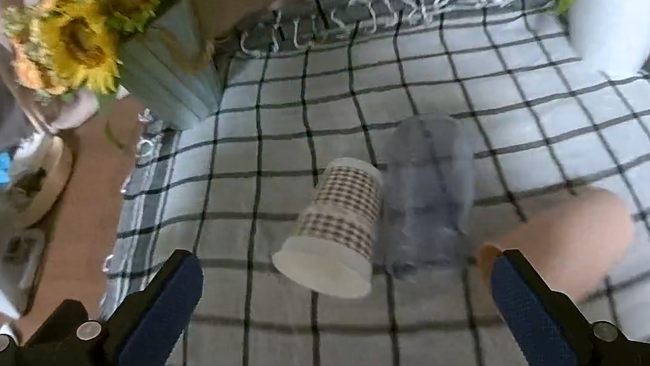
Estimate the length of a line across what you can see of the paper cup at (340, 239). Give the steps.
Physical size ~ 10.6 cm
Endpoints: (311, 289), (380, 174)
Size in pixels = sqrt((380 - 311)**2 + (289 - 174)**2) = 134 px
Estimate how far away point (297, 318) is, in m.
0.271
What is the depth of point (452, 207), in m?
0.245
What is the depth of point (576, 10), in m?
0.339
